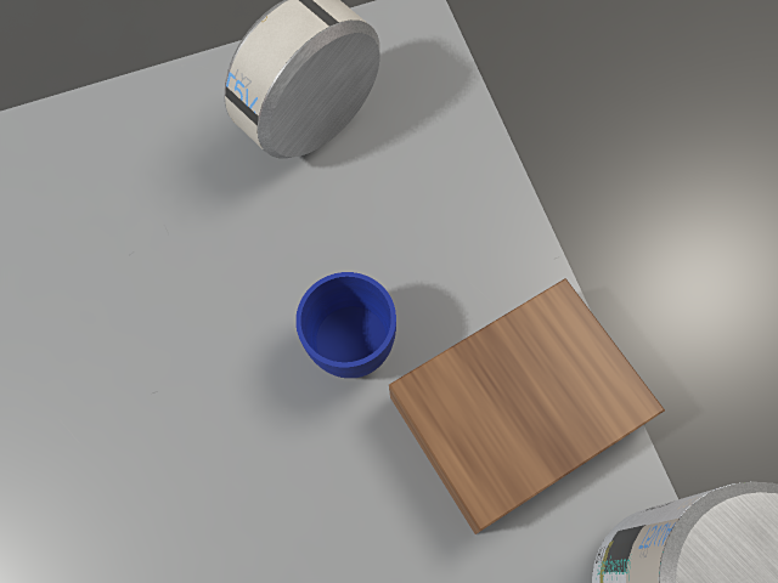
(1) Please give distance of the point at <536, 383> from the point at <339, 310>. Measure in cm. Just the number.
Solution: 10.7
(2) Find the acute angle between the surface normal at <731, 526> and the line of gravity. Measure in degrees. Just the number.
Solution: 0
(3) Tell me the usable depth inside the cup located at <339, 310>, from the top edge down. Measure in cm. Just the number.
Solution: 3.4
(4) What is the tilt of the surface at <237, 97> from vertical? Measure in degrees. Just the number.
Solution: 25
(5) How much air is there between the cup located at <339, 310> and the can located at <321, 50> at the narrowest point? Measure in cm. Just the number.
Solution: 7.9
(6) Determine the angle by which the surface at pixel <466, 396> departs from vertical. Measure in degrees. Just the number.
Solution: 90
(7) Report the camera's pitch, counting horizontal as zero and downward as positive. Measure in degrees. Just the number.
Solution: 69
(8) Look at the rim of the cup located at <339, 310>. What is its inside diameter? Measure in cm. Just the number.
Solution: 4.2
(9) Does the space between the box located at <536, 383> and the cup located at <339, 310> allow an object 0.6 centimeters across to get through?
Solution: yes
